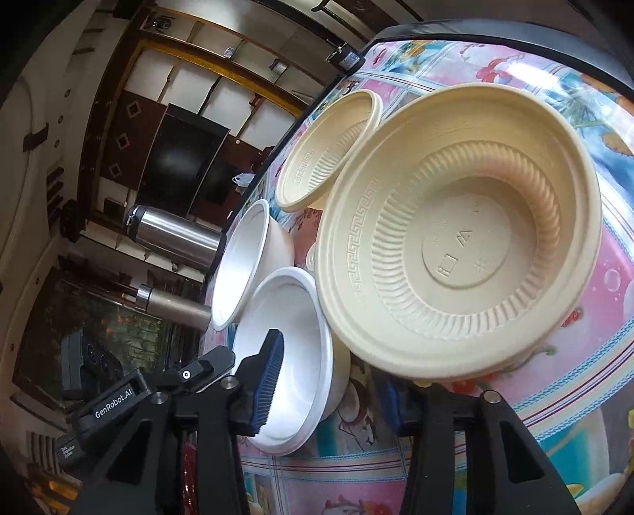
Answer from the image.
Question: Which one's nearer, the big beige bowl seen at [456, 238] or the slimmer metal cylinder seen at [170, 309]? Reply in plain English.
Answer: Of the big beige bowl seen at [456, 238] and the slimmer metal cylinder seen at [170, 309], the one in front from the camera's view is the big beige bowl.

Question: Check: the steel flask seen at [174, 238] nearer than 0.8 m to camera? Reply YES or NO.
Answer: YES

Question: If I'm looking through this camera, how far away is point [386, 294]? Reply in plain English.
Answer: Looking through the camera, point [386, 294] is about 0.125 m away.

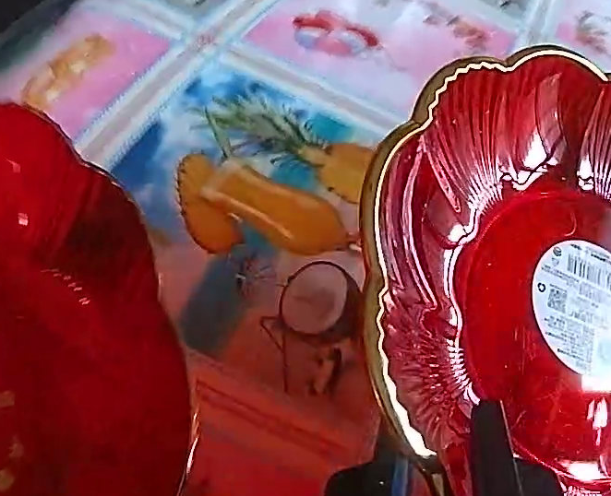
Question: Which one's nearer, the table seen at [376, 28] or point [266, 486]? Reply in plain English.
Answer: Of the table seen at [376, 28] and point [266, 486], the one in front from the camera's view is point [266, 486].

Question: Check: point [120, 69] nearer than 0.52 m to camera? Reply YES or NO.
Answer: YES

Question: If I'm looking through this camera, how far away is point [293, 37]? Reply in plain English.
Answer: Looking through the camera, point [293, 37] is about 0.269 m away.

